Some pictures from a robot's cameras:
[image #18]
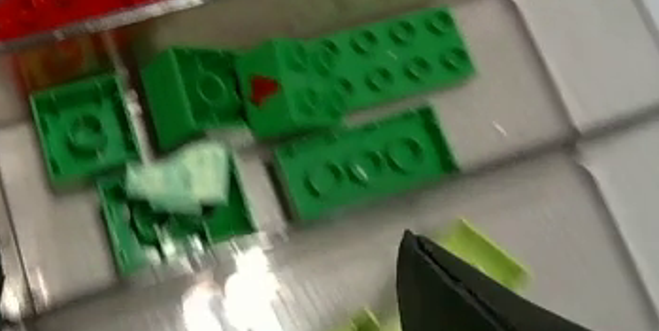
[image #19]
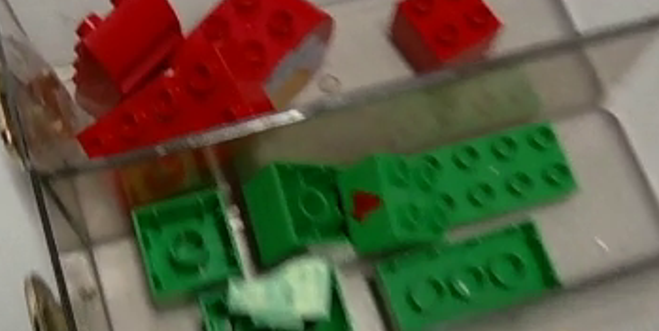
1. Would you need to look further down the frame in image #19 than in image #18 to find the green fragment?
Yes
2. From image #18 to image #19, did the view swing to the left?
Yes
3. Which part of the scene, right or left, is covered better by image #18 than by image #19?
Right
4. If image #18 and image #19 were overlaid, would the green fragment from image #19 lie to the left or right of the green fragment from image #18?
Right
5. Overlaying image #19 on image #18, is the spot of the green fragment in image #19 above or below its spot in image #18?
Below
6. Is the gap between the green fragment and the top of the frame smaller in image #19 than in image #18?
No
